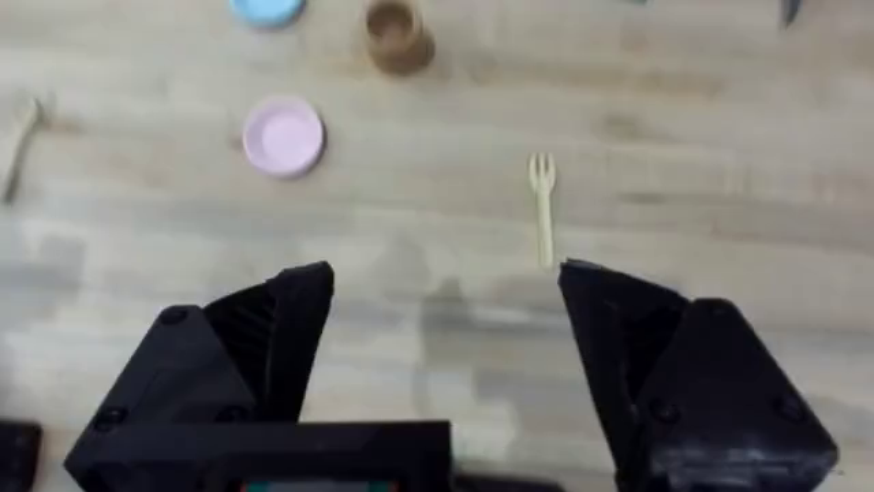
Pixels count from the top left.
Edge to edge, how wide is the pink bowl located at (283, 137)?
Something like 8.0 centimeters.
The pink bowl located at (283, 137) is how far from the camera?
Approximately 49.8 centimeters.
